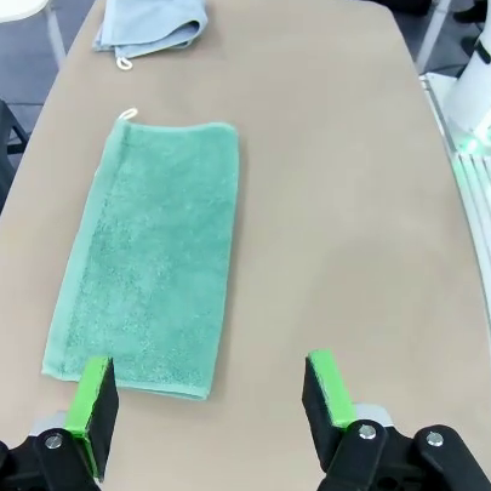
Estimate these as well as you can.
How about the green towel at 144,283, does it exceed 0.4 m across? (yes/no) No.
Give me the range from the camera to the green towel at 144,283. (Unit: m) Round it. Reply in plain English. The depth of the green towel at 144,283 is 0.47 m.
